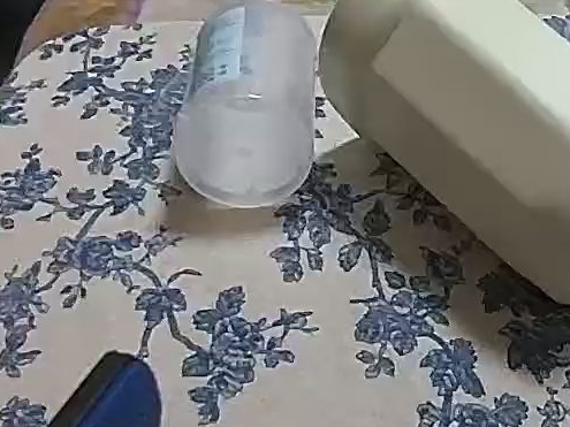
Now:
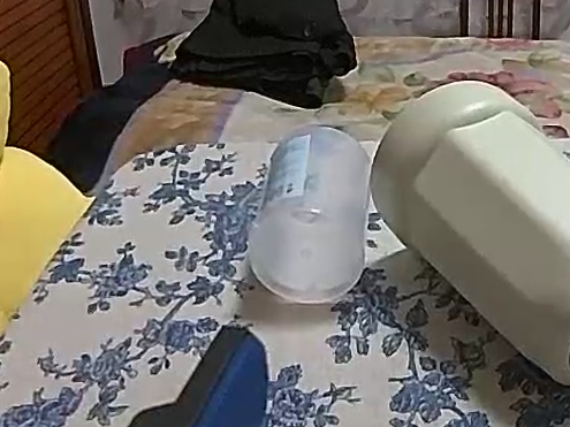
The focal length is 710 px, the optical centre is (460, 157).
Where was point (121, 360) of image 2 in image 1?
[29, 292]
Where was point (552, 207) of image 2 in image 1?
[551, 91]
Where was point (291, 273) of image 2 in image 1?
[226, 174]
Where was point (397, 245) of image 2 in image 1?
[349, 135]
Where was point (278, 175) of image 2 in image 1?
[206, 56]
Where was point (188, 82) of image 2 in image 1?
out of view
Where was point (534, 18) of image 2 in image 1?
out of view
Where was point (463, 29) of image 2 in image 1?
out of view
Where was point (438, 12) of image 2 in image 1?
out of view
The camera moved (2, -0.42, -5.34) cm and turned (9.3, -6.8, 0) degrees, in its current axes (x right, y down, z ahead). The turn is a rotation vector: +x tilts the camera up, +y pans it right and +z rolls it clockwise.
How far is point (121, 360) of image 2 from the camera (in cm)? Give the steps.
In image 1: (29, 292)
Lens distortion: too large to triangulate
Depth: about 28.6 cm
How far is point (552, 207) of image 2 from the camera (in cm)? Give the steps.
In image 1: (551, 91)
Lens distortion: small
Corrected for the turn = (551, 91) rotated by (-9.3, 6.8, 0) degrees = (638, 206)
Disparity in x = 638 - 552 = 86 px
Pixels from centre = 638 - 460 = 178 px
Depth = (focal length * move right - pixels from centre * move ahead) / disparity = (710 * 2 - 178 * (-5.34)) / 86 = (1420 - (-950.52)) / 86 = 2370.52 / 86 = 27.6 cm
